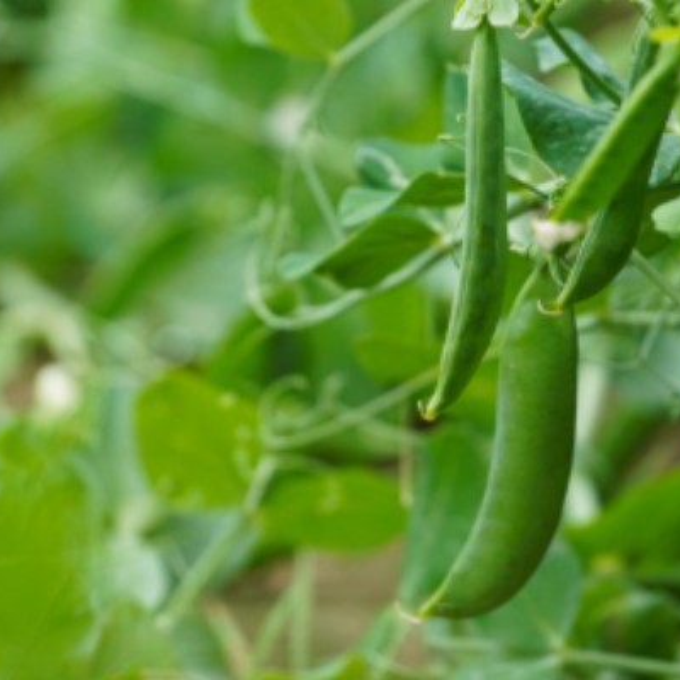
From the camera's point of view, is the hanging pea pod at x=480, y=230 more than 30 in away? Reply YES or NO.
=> NO
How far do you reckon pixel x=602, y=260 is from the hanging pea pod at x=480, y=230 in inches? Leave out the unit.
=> 1.0
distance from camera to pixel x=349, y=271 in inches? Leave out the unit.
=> 24.2
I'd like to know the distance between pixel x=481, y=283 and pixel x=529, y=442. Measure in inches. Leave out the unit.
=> 1.5
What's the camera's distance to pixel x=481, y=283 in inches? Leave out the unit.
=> 19.4
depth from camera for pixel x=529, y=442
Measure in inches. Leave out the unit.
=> 19.9
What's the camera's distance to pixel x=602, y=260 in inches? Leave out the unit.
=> 19.3
